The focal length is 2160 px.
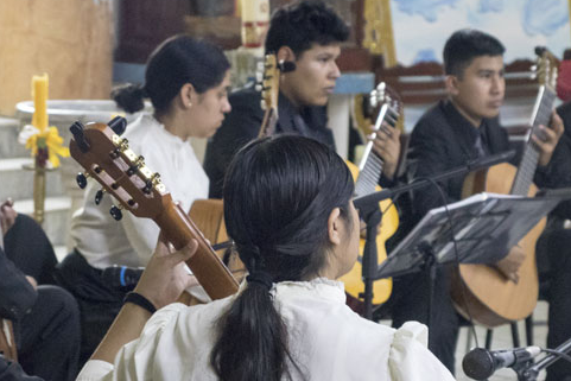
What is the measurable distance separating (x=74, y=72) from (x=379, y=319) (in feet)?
14.3

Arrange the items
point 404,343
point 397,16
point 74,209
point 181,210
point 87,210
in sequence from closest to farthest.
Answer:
point 404,343, point 181,210, point 87,210, point 74,209, point 397,16

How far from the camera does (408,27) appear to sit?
1315cm

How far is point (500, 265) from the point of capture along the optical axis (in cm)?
740

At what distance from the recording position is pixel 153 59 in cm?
667

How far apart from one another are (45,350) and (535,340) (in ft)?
16.3

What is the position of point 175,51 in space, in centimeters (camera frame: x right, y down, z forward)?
(-34, -42, 661)

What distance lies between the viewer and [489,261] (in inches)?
280

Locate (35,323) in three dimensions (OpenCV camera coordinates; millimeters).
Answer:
(-692, 367, 5978)

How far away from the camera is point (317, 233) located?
3072mm

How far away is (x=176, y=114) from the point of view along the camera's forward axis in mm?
6586

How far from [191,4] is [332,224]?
33.5 feet

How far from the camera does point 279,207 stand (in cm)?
304

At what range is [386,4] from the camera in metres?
13.0

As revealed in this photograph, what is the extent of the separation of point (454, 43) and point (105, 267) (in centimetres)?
212

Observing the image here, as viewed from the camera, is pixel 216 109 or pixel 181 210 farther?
pixel 216 109

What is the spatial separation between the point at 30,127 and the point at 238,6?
584 centimetres

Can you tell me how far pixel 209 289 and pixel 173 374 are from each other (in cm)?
77

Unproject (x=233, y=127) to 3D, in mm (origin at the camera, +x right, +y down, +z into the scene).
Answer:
(-174, -209, 7192)

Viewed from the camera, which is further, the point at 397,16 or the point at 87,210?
the point at 397,16

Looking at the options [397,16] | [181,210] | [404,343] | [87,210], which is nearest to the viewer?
[404,343]

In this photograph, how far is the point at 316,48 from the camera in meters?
7.43

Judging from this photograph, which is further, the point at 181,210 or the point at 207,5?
the point at 207,5
